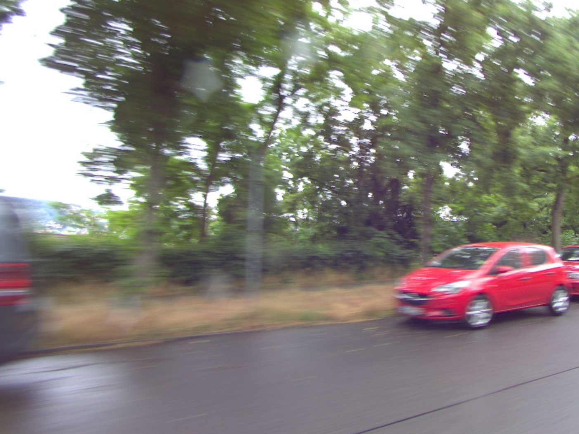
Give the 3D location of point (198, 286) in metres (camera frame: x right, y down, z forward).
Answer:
(-2.41, 1.80, 11.11)

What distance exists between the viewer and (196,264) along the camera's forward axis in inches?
447

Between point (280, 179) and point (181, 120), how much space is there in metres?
8.08

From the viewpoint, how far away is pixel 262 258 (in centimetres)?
1227

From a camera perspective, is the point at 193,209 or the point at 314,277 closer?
the point at 314,277

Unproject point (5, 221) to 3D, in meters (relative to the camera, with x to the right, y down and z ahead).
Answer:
(-2.55, 0.05, 3.98)

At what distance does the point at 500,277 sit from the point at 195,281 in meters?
7.59

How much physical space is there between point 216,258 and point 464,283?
6998 millimetres

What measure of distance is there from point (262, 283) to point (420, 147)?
5664 mm

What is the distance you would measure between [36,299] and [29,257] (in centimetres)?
72

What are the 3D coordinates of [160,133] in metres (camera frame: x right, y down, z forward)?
(-2.11, -1.32, 7.02)

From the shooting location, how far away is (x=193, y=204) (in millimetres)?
16529

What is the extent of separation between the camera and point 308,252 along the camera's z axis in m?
12.8

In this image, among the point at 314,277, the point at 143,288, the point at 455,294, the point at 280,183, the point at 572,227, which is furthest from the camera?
the point at 572,227

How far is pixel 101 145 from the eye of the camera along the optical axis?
32.8ft

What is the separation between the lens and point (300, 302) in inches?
328

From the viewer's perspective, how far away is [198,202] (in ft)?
50.3

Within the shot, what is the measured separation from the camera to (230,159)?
951 centimetres

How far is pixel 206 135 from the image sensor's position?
9.44m

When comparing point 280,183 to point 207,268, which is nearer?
point 207,268

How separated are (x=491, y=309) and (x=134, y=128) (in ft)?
25.7

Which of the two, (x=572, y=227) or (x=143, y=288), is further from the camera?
(x=572, y=227)

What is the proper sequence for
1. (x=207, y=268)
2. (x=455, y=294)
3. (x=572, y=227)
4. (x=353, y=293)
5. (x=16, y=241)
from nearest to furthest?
1. (x=16, y=241)
2. (x=455, y=294)
3. (x=353, y=293)
4. (x=207, y=268)
5. (x=572, y=227)
